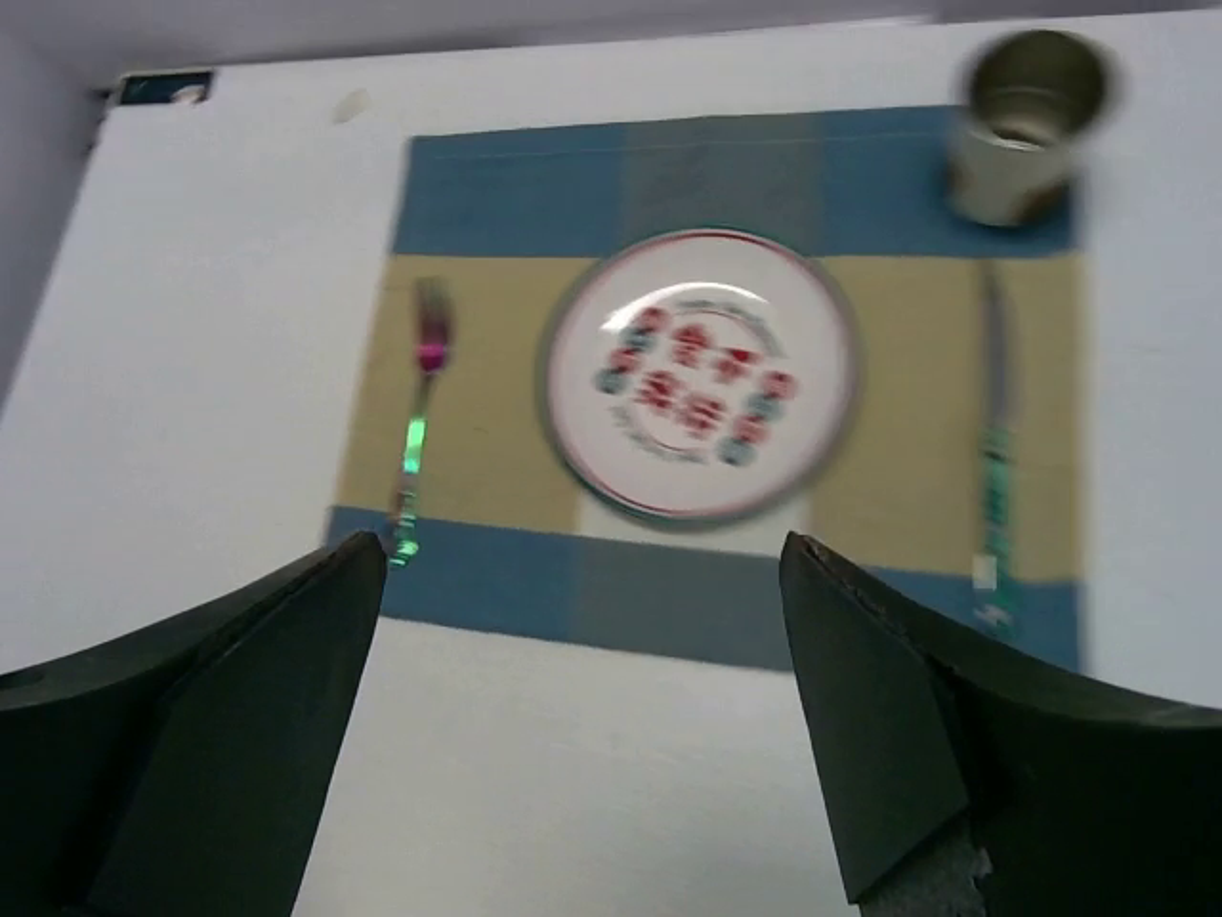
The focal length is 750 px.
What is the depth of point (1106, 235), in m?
0.439
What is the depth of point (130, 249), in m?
0.647
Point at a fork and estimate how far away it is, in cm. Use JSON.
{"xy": [434, 314], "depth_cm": 54.3}
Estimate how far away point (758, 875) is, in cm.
40.3
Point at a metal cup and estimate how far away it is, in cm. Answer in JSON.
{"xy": [1037, 86], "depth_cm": 42.8}
